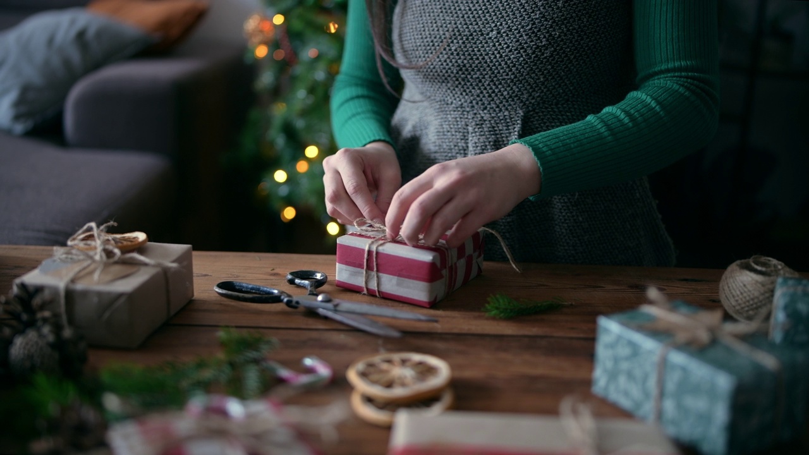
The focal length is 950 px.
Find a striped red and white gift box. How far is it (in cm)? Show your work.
Position in the image: (406, 268)
Opposite edges: (337, 266), (482, 268)
Size in pixels = sqrt((482 - 337)**2 + (268 - 266)**2) = 145 px
Physical size ~ 14.4 cm
Depth = focal length * physical size / size in pixels = 950 * 14.4 / 145 = 94.3 cm
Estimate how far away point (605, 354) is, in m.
0.761
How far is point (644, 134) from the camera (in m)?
1.034
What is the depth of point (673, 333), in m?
0.728
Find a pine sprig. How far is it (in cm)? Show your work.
Position in the image: (196, 373)
Opposite edges: (105, 389), (277, 345)
Size in pixels = sqrt((277 - 105)**2 + (389 - 345)**2) = 178 px
Physical size ~ 14.0 cm
Depth = focal length * physical size / size in pixels = 950 * 14.0 / 178 = 74.7 cm
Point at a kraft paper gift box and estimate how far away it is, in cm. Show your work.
Position in the image: (122, 297)
Opposite edges: (48, 308), (192, 284)
Size in pixels = sqrt((192 - 48)**2 + (308 - 284)**2) = 146 px
Physical size ~ 12.8 cm
Depth = focal length * physical size / size in pixels = 950 * 12.8 / 146 = 83.3 cm
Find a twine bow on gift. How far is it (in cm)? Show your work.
Position in the image: (383, 239)
Opposite edges: (364, 247), (512, 256)
Size in pixels = sqrt((512 - 364)**2 + (256 - 247)**2) = 148 px
Physical size ~ 15.4 cm
Depth = focal length * physical size / size in pixels = 950 * 15.4 / 148 = 98.9 cm
